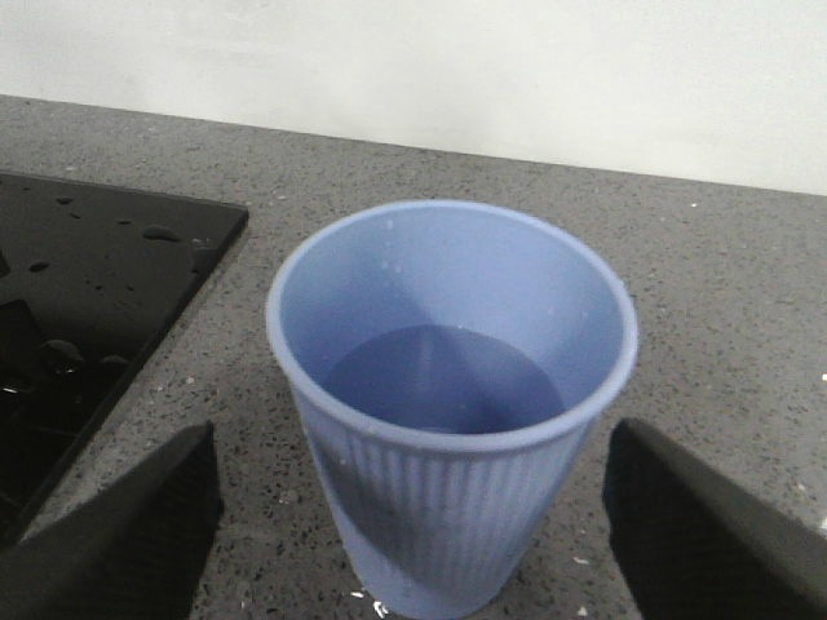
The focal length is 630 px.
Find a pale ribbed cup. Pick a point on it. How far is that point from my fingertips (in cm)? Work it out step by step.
Where the fingertips would meet: pixel (422, 468), depth ≈ 11.7 cm
Pale ribbed cup: pixel (437, 510), depth ≈ 13.7 cm
Forward = object depth − fingertip depth = 13.7 − 11.7 = 2.0 cm
Right of the fingertips ≈ 0.3 cm
Down from the fingertips ≈ 1.4 cm
Total distance = √(forward² + right² + down²) = √(2.0² + 0.3² + 1.4²) = 2.5 cm
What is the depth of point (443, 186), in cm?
38.8
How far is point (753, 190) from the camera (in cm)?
40.0
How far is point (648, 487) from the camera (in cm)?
9.6
